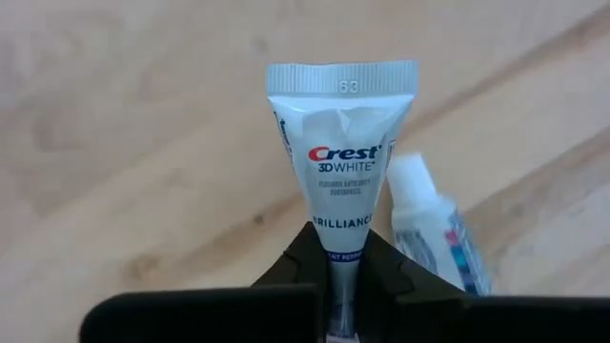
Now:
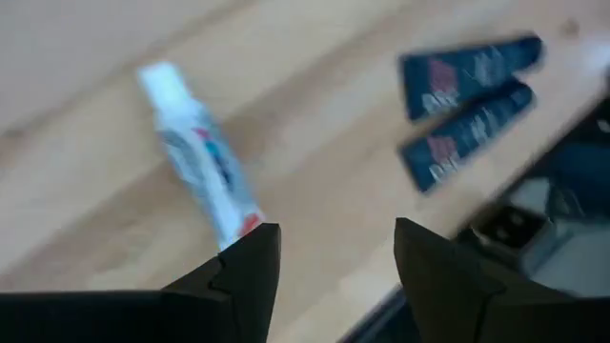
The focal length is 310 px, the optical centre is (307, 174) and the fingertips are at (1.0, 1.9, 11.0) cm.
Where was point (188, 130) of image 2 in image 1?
[435, 232]
